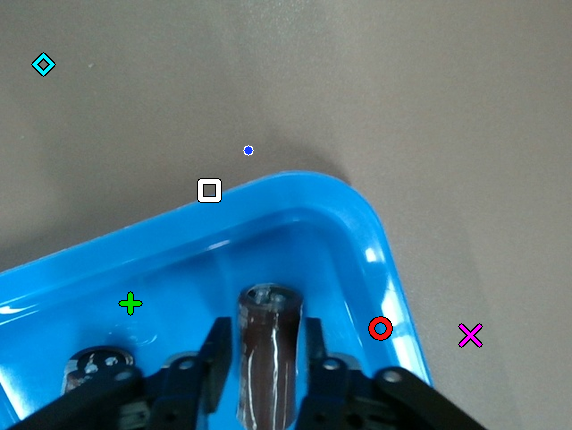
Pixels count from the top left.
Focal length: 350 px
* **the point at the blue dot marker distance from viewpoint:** 6.4 inches
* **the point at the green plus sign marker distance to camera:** 6.8 inches
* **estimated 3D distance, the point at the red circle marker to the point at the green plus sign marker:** 4.8 inches
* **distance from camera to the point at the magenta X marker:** 6.9 inches
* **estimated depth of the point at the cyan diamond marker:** 6.3 inches
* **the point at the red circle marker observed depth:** 5.7 inches
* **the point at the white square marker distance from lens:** 6.6 inches
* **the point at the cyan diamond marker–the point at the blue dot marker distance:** 4.1 inches
